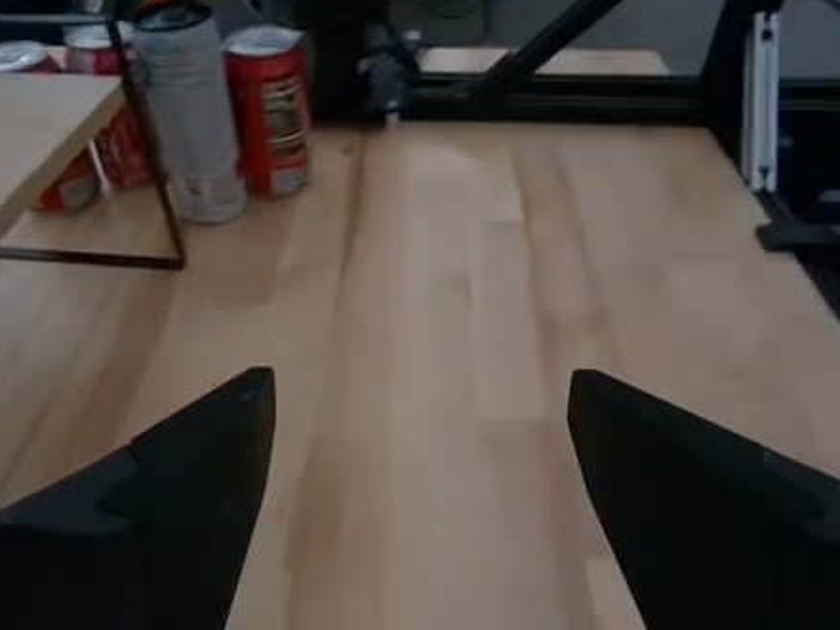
The gap between the jaw tips and the white can @ x=180, y=48 is about 36 centimetres.
